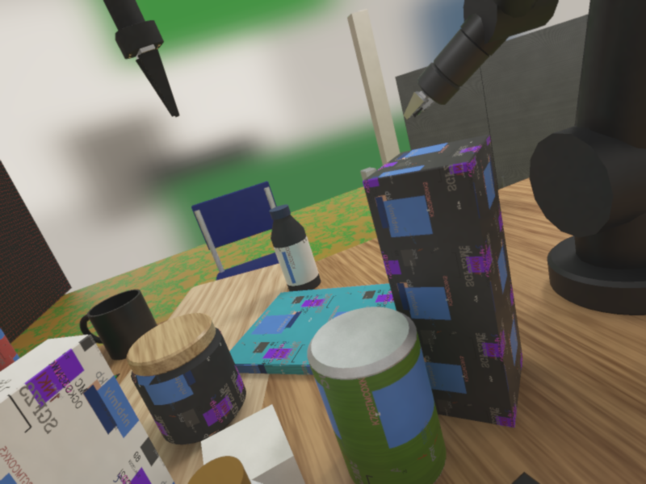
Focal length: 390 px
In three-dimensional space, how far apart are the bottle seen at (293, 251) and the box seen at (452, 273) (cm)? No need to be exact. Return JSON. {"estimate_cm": 35}
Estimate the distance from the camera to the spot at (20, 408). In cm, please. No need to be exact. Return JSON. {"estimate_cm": 18}
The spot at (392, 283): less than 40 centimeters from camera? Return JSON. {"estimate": true}
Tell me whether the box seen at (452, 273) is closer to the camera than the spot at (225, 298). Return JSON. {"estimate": true}
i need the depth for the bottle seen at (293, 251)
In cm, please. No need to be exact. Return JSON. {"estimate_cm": 58}
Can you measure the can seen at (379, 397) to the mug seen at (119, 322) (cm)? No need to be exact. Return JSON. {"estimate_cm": 46}
